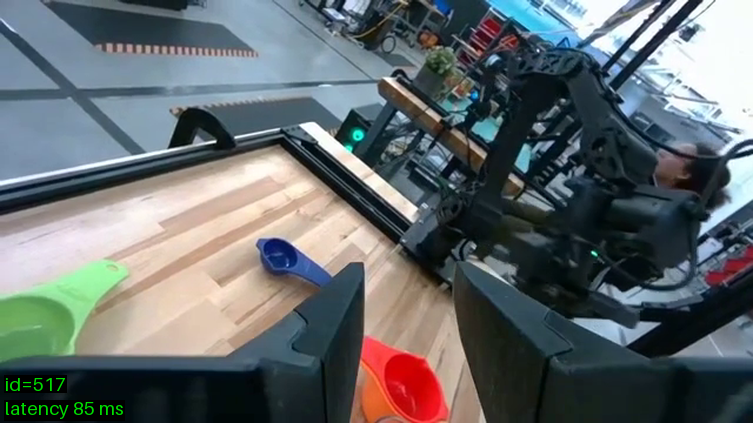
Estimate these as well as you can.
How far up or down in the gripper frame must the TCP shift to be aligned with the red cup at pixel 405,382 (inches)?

Down: 10.9 in.

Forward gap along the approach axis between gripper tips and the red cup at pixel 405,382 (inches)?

9.9 in.

